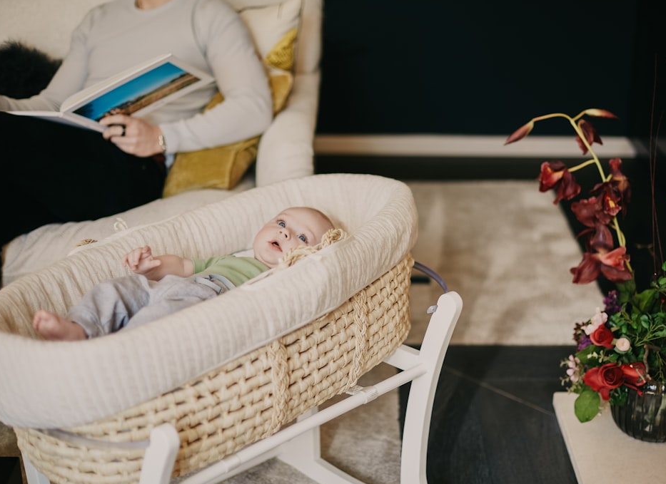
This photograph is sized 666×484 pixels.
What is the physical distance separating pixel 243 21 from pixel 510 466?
1.21 metres

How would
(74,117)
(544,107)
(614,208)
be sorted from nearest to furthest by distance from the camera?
(614,208), (74,117), (544,107)

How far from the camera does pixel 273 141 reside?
5.86 feet

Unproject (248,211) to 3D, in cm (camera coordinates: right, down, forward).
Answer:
(-15, -6, 139)

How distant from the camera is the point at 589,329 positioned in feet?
4.79

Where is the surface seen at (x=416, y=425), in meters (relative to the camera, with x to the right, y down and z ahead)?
(0.14, 0.32, 1.33)

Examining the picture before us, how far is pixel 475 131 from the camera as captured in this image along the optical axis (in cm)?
311

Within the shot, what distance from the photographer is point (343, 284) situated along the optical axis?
1093mm

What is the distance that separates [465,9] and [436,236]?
100 cm

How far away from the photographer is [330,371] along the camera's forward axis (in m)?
1.14

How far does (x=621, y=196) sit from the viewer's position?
4.33ft

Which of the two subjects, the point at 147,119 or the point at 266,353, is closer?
the point at 266,353

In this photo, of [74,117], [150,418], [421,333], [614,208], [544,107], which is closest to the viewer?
[150,418]

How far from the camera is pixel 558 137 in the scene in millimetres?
3093

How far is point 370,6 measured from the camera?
2.93m

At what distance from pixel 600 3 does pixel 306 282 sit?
2345mm

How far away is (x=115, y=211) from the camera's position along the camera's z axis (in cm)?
166

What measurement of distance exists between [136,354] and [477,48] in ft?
7.87

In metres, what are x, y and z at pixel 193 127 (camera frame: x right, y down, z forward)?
(-0.32, -0.27, 1.77)

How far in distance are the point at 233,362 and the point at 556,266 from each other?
4.98 ft

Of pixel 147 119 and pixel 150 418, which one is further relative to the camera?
pixel 147 119

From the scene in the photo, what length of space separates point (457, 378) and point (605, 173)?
1.30 metres
